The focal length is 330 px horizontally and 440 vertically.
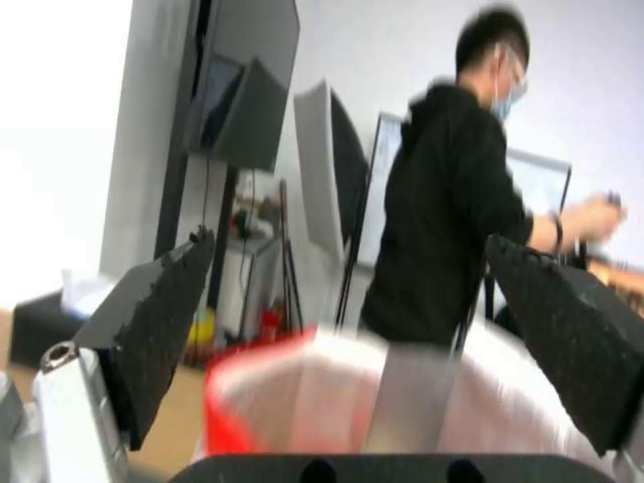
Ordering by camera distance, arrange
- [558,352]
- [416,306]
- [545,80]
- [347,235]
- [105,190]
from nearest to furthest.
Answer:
[558,352]
[105,190]
[416,306]
[347,235]
[545,80]

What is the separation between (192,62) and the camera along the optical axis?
33.39 inches

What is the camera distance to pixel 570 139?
2.428 metres

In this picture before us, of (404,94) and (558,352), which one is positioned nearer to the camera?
(558,352)

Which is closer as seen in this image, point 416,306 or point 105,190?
point 105,190

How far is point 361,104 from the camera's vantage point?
256.3cm

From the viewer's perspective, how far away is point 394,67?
252.3cm

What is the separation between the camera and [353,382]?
372 millimetres

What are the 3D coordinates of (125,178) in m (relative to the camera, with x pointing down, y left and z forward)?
(-0.125, 0.501, 0.822)

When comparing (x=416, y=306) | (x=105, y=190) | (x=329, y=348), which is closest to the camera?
(x=329, y=348)

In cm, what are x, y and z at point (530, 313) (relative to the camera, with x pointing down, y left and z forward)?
(1.6, -6.4, 10.1)

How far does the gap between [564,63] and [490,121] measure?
215.3 cm

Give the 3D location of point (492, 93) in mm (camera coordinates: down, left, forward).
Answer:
(-333, -499, 957)

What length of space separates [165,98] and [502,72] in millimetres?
964

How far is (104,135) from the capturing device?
0.754 m

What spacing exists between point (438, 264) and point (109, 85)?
2.958 ft

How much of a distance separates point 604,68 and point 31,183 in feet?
10.774

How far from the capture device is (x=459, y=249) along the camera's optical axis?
3.053ft

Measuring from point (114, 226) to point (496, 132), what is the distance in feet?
3.285

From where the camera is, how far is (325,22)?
2.536 metres

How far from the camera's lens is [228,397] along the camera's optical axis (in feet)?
0.938

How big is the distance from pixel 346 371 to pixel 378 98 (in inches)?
95.13
